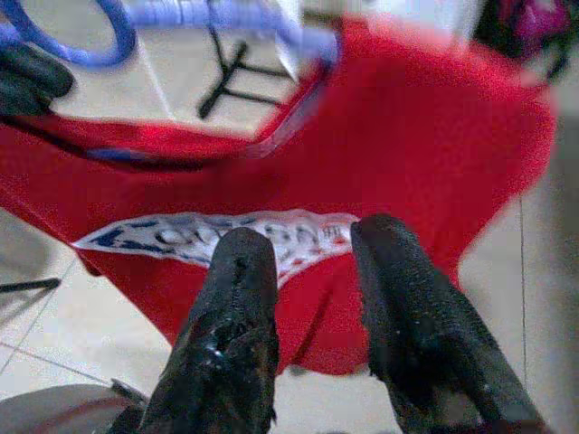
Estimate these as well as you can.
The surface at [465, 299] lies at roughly 6.6 centimetres from the camera.
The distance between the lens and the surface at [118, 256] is 28.8 centimetres.
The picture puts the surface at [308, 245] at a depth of 30.6 centimetres.
